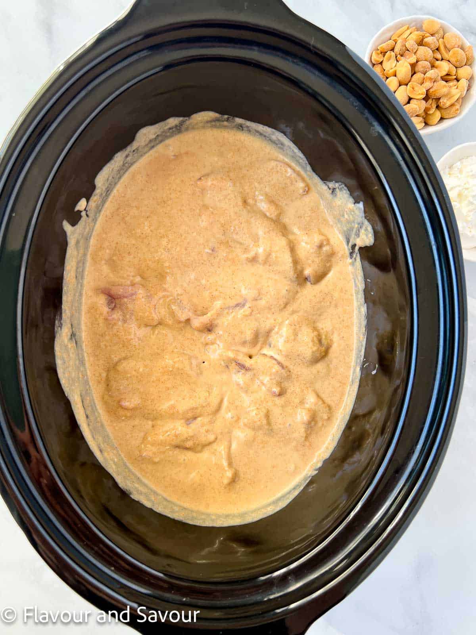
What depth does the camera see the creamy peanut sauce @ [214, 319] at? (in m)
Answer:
0.453 m.
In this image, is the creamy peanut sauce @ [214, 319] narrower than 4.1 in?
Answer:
Nope.
